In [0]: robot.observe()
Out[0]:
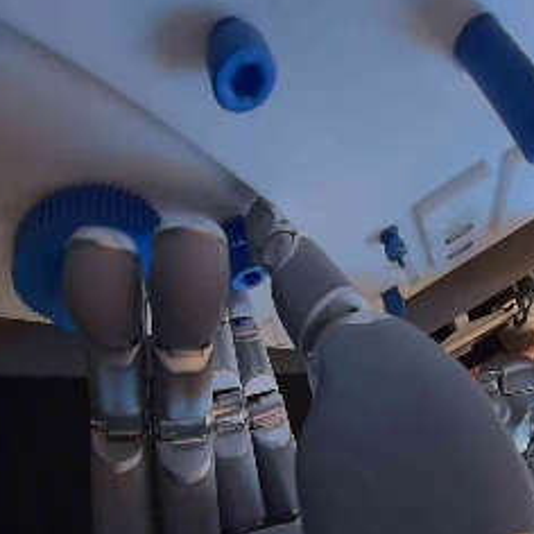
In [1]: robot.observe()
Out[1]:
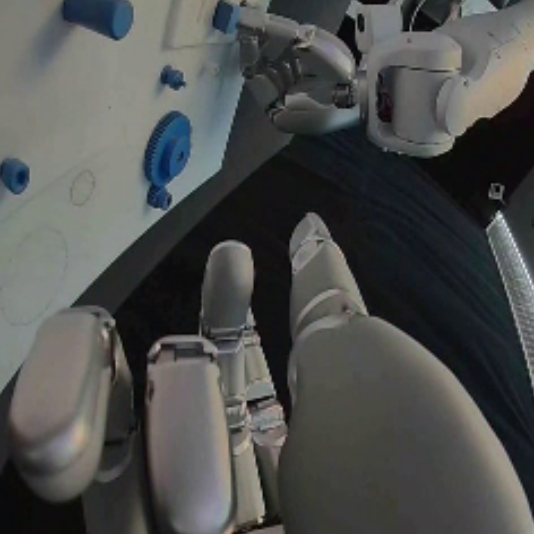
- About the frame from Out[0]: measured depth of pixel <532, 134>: 2.3 in
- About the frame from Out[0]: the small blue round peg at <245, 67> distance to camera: 2.3 in
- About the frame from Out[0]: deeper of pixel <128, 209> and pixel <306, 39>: pixel <128, 209>
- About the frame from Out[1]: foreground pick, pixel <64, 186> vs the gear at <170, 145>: pixel <64, 186>
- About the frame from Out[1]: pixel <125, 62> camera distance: 7.6 in
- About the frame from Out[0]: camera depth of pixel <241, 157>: 3.8 in
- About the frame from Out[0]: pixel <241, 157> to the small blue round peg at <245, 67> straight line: 1.5 in
